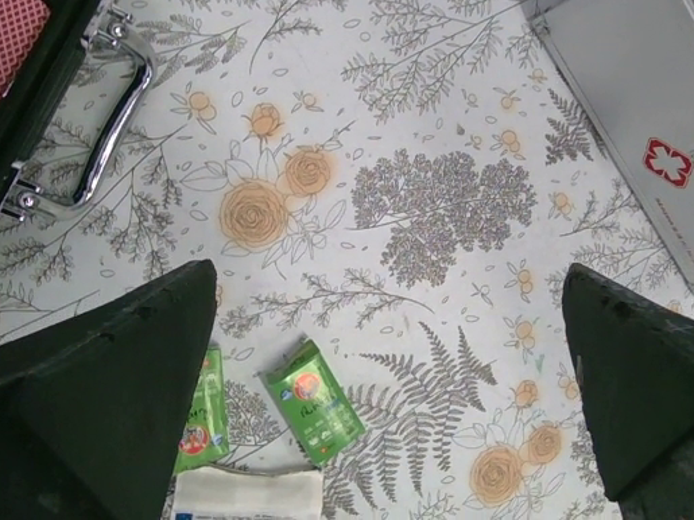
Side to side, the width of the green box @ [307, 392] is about 35 millimetres.
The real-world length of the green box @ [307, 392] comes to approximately 61 millimetres.
